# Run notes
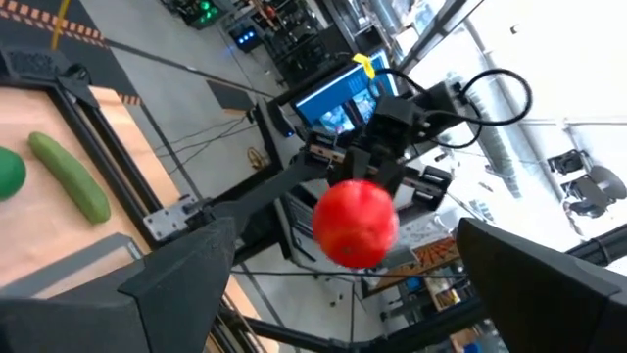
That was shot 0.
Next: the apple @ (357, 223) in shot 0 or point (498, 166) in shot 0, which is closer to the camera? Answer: apple @ (357, 223) in shot 0
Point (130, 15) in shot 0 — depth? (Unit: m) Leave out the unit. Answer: 2.91
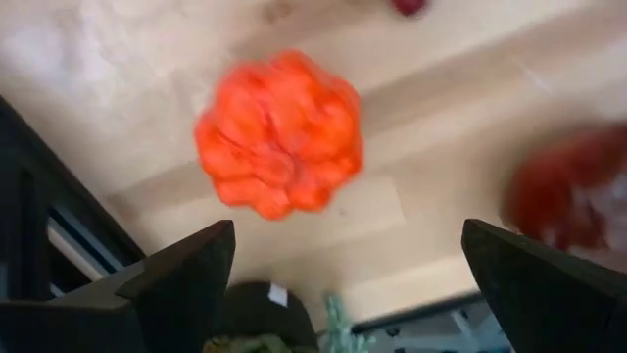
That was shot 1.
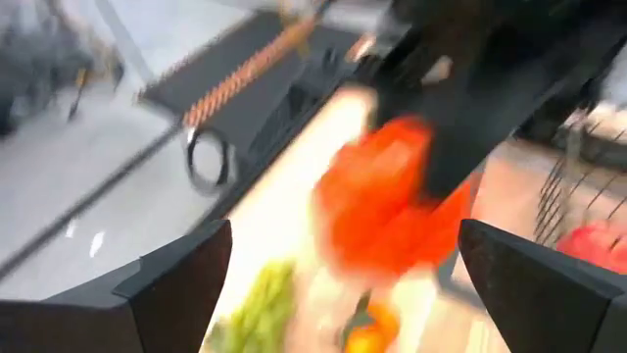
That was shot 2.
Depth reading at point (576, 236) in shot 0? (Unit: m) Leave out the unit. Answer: 3.66
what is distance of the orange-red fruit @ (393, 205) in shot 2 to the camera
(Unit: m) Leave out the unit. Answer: 0.13
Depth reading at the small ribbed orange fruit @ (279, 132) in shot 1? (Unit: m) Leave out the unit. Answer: 0.13
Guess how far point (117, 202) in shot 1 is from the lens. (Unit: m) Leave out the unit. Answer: 0.21
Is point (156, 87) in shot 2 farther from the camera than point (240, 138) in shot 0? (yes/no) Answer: no
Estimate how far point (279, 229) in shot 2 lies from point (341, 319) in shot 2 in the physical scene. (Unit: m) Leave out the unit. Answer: 0.15
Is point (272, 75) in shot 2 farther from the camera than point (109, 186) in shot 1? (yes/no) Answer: yes
